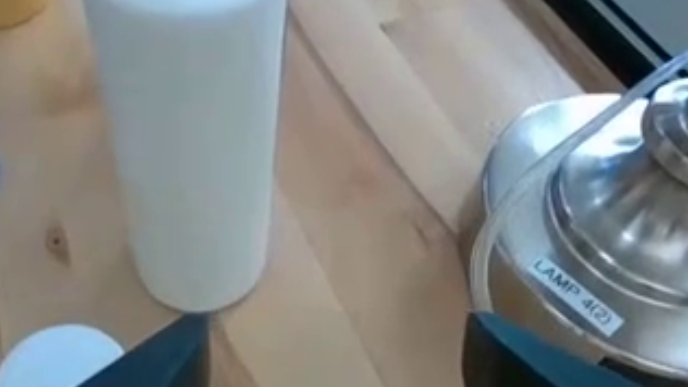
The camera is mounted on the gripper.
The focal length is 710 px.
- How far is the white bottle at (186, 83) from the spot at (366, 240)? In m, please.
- 0.134 m
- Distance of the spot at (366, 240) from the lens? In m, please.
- 0.285 m
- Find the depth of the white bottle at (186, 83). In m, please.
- 0.167 m
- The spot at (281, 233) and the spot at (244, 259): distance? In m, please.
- 0.043 m
